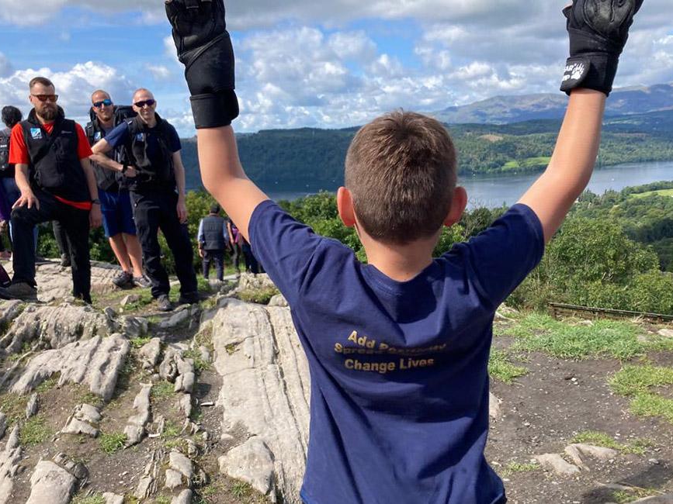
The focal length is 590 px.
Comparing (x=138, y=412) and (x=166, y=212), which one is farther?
(x=166, y=212)

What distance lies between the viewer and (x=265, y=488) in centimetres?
393

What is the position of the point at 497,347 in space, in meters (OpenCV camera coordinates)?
(1.90, 1.13, 6.91)

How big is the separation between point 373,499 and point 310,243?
2.47 feet

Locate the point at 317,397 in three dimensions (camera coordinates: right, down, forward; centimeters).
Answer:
(-6, 45, 183)

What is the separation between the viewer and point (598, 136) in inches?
69.9

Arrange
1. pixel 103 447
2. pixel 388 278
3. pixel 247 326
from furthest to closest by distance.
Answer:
pixel 247 326 > pixel 103 447 > pixel 388 278

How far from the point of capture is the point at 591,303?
769 inches

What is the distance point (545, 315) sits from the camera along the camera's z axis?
26.7 feet

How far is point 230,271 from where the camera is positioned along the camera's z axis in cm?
1740

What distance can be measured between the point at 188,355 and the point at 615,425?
4.03 m

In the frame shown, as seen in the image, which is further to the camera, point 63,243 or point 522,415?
point 63,243

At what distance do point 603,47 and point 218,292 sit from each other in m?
7.75

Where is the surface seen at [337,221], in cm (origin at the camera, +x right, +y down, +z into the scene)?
(4, -147, 2819)

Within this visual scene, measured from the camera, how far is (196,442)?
14.3 ft

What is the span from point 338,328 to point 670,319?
315 inches

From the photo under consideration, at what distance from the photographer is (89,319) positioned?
19.5 ft

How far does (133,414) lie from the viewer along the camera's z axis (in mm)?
4698

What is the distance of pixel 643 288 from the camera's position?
25.5 metres

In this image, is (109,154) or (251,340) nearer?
(251,340)

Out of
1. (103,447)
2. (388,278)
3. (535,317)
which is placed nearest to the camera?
(388,278)

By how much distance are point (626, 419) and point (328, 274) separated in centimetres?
469

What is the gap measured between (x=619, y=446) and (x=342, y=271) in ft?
13.6
